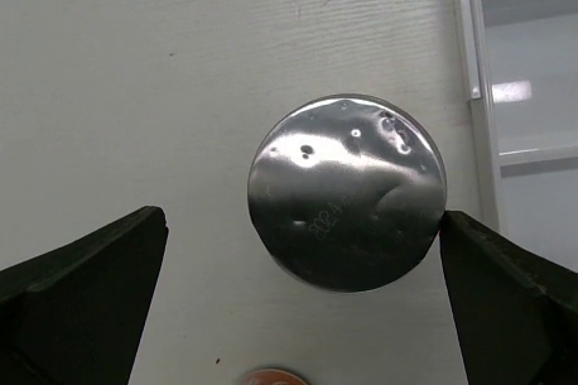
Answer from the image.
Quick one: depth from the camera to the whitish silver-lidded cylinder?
Estimated at 5.4 inches.
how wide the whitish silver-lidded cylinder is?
I'd put it at 2.2 inches.
